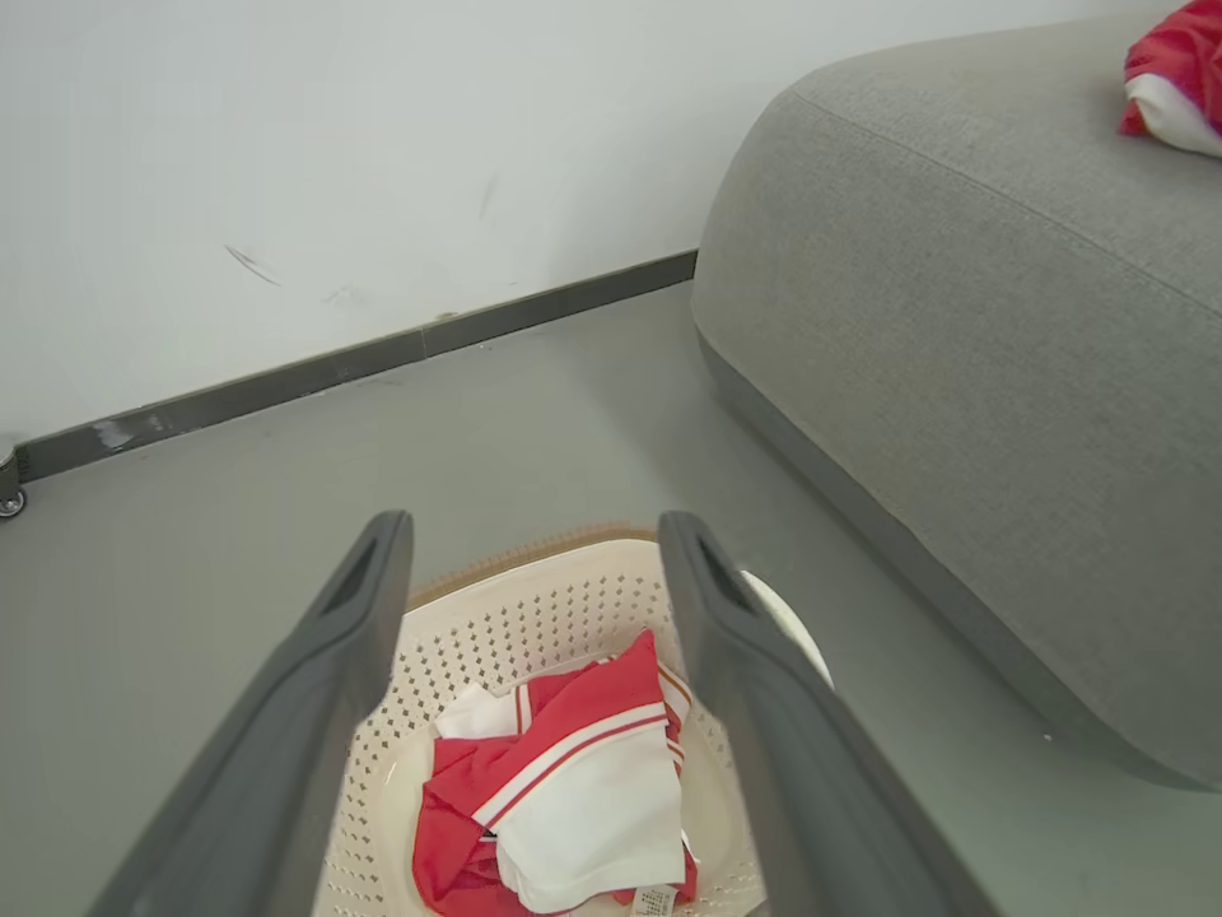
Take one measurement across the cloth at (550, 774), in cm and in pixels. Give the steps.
Physical span: about 18.0 cm
Edges: (432, 777), (681, 771)
Span in the image = sqrt((681 - 432)^2 + (777 - 771)^2) = 249 px
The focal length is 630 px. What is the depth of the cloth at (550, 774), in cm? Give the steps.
Depth = focal length * physical span / span in the image = 630 * 18.0 / 249 = 45.5 cm
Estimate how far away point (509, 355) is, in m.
0.799
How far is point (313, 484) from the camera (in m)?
0.668
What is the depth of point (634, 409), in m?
0.732
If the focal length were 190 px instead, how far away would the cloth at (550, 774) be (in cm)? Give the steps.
Depth = focal length * physical span / span in the image = 190 * 18.0 / 249 = 13.7 cm
